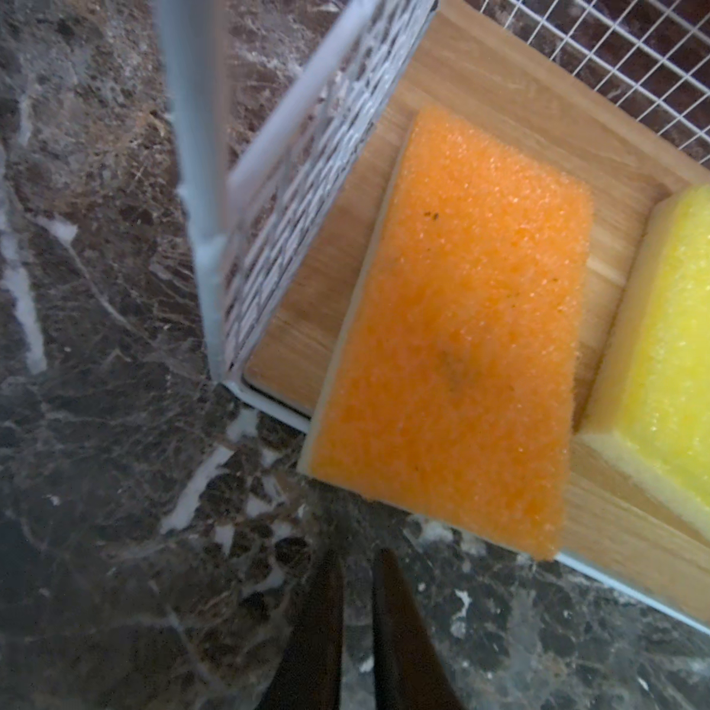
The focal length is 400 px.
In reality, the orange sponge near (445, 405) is 6.9 centimeters wide.
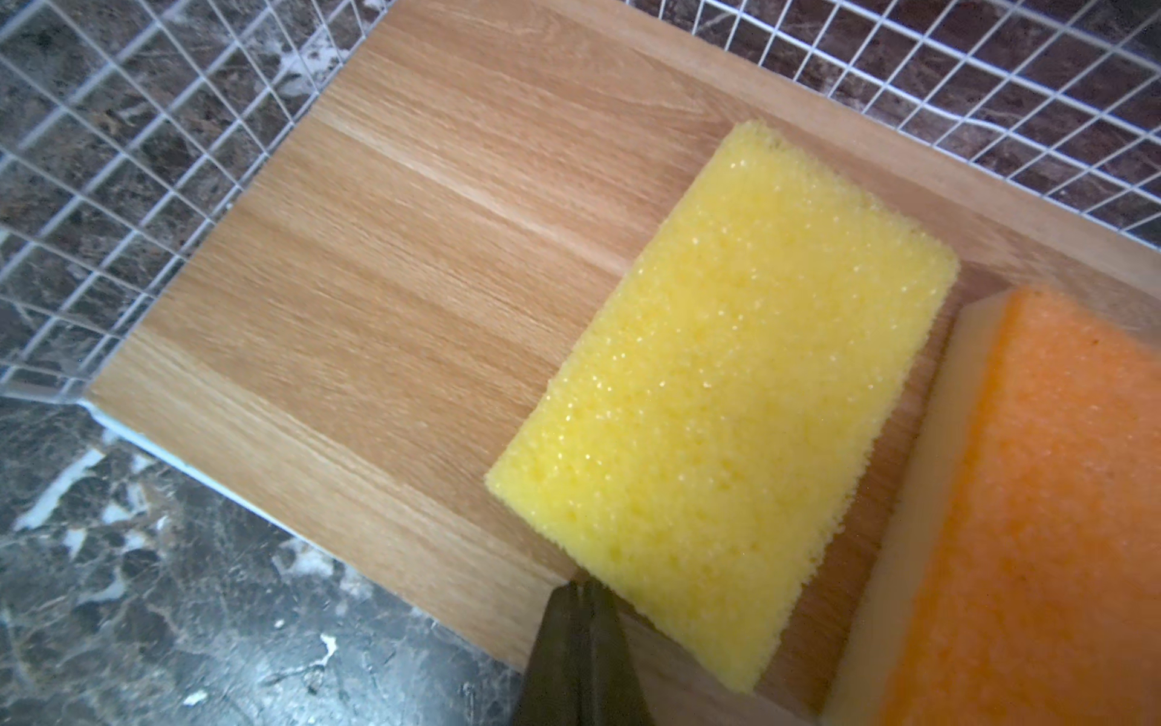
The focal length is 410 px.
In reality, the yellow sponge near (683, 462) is 7.0 centimeters wide.
